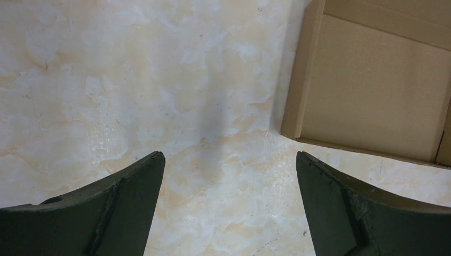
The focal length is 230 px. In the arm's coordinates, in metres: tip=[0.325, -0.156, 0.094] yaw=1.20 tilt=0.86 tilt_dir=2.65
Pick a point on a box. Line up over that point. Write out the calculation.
Box: pixel (367, 106)
Spot straight below the gripper: (217, 146)
Error right in the picture ≈ 0.163 m
Error up in the picture ≈ 0.043 m
Picture right, in the arm's axes = (cos(yaw), sin(yaw)) = (cos(1.20), sin(1.20)) = (0.362, 0.932)
Picture up, in the arm's axes = (-sin(yaw), cos(yaw)) = (-0.932, 0.362)
Move = error right * picture right + error up * picture up = 0.163 * (0.362, 0.932) + 0.043 * (-0.932, 0.362) = (0.019, 0.167) m
New position = tip + move = (0.325, -0.156) + (0.019, 0.167) = (0.344, 0.011) m
Length of the move = sqrt(0.019^2 + 0.167^2) = 0.168 m
Lined up already (within 0.02 m)? 0.168 >= 0.02, so no
